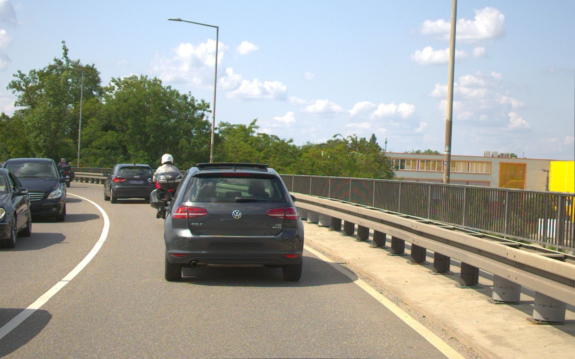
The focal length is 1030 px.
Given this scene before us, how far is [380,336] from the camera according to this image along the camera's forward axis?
9163mm

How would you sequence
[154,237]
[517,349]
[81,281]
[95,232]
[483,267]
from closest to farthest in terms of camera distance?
1. [517,349]
2. [483,267]
3. [81,281]
4. [154,237]
5. [95,232]

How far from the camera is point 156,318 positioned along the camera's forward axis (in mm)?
10123

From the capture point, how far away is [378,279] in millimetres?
13116

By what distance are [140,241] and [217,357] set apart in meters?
11.3

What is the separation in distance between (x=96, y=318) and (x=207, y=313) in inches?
44.2

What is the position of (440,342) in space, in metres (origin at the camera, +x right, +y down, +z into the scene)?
(1.34, 1.43, 8.86)

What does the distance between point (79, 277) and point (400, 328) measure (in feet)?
17.8

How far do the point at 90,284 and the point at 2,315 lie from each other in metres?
2.60

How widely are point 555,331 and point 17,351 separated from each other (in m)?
4.56

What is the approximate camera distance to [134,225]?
24.0 m

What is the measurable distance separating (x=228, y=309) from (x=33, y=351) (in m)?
2.88

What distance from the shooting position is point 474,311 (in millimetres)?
10106

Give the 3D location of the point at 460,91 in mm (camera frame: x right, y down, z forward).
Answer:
(4001, -1902, 23431)

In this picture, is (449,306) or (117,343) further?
(449,306)

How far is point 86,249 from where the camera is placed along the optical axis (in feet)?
58.1

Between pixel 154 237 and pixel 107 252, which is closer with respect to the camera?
pixel 107 252

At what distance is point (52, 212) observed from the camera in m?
24.9

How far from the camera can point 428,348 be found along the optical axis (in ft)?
28.2

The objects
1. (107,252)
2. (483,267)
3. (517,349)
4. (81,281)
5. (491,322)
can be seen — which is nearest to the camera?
(517,349)

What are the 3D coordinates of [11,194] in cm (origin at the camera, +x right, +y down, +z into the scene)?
(-513, 36, 1924)

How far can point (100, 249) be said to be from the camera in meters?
17.5

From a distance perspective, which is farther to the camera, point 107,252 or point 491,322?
point 107,252
